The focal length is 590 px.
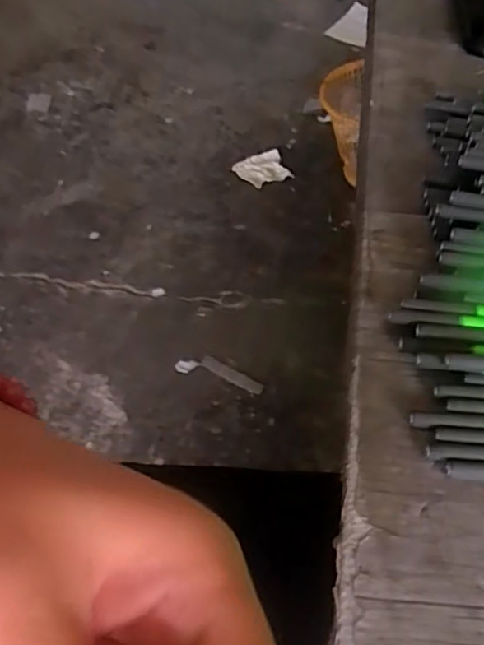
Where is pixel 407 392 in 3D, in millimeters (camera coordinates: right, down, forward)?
(92, 38, 316)

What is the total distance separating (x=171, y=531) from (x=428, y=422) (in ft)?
0.63

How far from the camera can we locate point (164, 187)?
163.3 cm

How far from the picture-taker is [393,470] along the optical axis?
0.29 meters

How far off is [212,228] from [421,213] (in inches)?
45.05

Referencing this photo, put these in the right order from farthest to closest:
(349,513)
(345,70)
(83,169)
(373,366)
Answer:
(83,169) → (345,70) → (373,366) → (349,513)

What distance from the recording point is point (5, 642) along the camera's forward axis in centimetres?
12.0

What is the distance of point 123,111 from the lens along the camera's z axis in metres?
1.80

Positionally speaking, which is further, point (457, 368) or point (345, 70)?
point (345, 70)

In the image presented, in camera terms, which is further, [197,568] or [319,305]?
[319,305]

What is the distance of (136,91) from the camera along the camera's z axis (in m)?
1.87

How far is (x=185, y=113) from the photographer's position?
1798 mm

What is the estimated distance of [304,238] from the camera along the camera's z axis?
1.45m

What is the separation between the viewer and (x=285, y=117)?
1.75m

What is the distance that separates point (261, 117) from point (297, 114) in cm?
10.8

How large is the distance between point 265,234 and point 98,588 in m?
1.37

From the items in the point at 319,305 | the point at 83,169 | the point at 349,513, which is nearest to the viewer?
the point at 349,513

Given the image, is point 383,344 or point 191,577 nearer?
point 191,577

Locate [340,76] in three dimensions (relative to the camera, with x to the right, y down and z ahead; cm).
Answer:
(25.8, -62.9, 150.1)

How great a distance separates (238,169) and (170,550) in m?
1.57

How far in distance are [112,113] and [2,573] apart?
5.958 ft

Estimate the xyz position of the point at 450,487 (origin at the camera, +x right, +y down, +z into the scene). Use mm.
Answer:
(104, 82, 280)

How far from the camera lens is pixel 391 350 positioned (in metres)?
0.33
